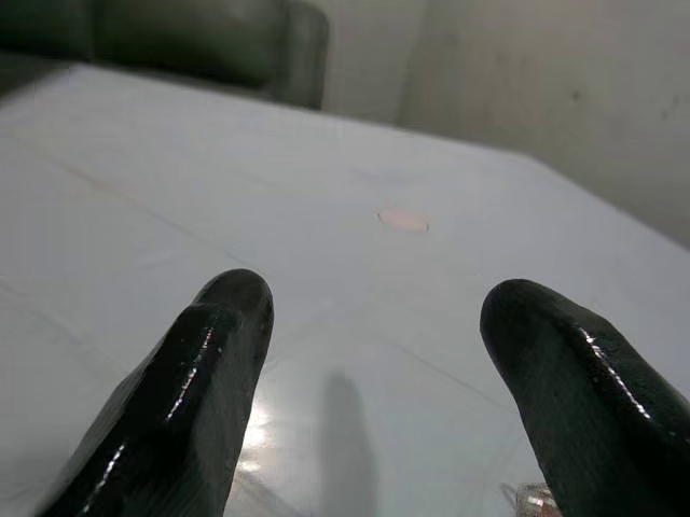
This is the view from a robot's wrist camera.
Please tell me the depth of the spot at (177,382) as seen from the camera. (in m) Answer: That's 0.061 m.
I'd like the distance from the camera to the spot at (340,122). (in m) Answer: I'd say 0.941 m.
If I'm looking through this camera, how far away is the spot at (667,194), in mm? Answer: Its depth is about 864 mm.
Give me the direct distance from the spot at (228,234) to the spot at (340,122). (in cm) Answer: Just about 64.5 cm.
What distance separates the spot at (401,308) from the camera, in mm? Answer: Roughly 318 mm.
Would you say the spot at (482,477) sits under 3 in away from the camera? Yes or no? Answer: no
